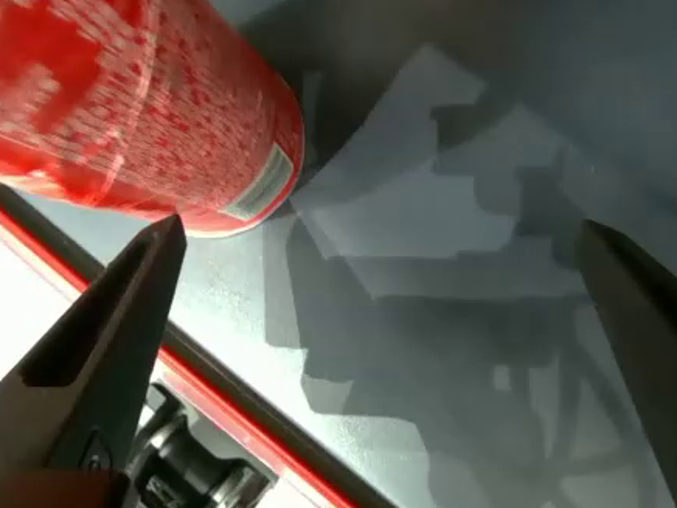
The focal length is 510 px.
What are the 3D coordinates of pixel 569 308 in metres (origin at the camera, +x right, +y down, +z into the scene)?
(0.082, 0.020, 0.175)

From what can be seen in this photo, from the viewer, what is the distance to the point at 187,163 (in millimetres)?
123

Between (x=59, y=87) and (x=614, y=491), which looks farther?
(x=614, y=491)

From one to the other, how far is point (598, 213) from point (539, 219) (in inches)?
0.83

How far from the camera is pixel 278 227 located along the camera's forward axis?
0.618ft

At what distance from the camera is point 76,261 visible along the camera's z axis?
0.195 metres

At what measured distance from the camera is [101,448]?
0.269ft

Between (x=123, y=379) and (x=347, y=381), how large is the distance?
10.1 centimetres

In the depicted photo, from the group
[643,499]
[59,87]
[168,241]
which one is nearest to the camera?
[59,87]

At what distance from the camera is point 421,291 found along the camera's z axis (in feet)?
0.593

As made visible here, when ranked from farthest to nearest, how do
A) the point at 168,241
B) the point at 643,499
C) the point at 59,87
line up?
the point at 643,499, the point at 168,241, the point at 59,87

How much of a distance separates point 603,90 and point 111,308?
0.589 feet

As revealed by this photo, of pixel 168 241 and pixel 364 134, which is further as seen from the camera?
pixel 364 134

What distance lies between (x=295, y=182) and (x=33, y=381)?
12.2 cm

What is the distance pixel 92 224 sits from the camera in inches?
7.78

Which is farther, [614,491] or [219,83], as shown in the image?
[614,491]

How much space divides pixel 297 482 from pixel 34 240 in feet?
0.446

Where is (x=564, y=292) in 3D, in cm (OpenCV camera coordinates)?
(8.1, 1.4, 17.6)

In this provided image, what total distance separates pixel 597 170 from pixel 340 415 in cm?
12.8

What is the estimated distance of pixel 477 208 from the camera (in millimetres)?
182

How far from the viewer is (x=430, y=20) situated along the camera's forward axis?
0.624 ft

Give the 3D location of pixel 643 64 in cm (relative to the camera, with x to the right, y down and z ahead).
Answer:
(11.4, -7.0, 18.1)

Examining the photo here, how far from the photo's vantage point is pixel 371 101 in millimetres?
189
